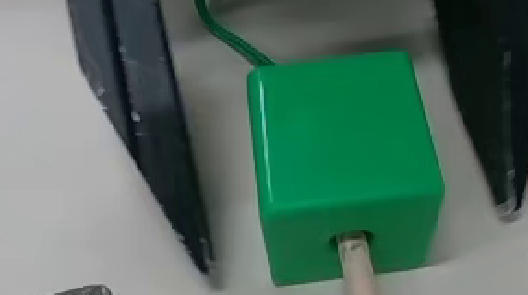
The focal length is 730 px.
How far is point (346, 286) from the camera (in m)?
0.122
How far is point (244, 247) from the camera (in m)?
0.136
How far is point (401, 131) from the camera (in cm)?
11.4
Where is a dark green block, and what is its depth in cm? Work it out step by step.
Position in the image: (346, 165)
Edge pixels: (256, 178), (436, 154)
Span in the image = sqrt((436 - 256)**2 + (178 - 154)**2) = 182 px
Real span ~ 2.8 cm
Distance = focal length * real span / span in the image = 730 * 2.8 / 182 = 11.2 cm
